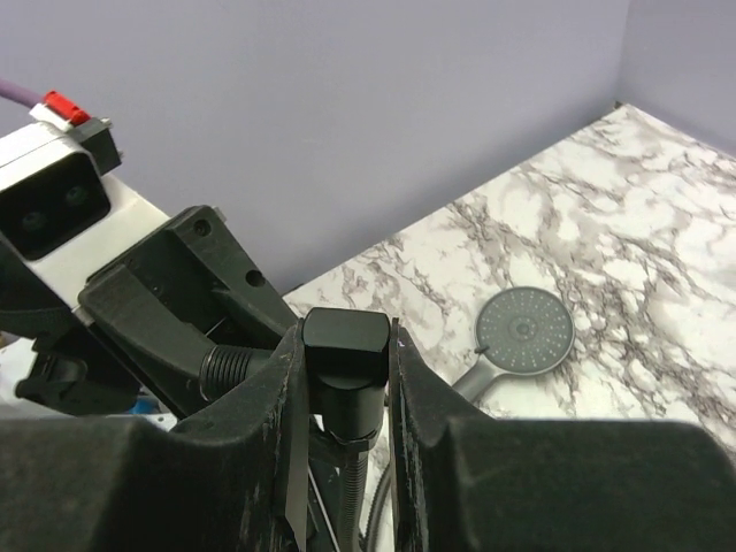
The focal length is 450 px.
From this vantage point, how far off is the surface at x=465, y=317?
0.622 meters

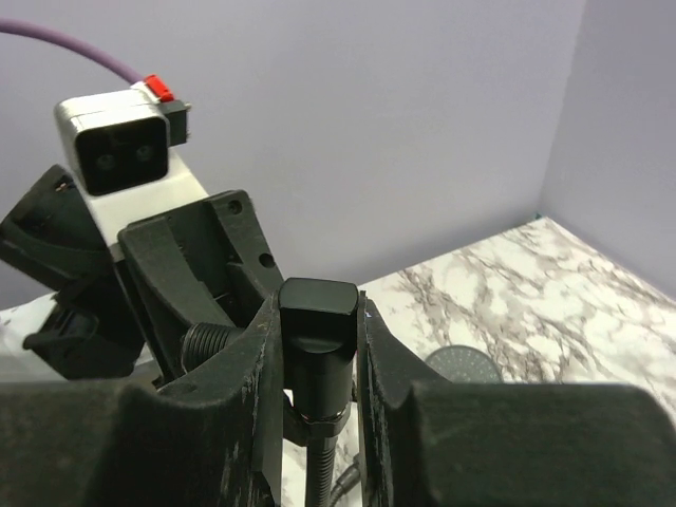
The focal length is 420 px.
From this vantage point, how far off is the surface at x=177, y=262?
0.192 meters

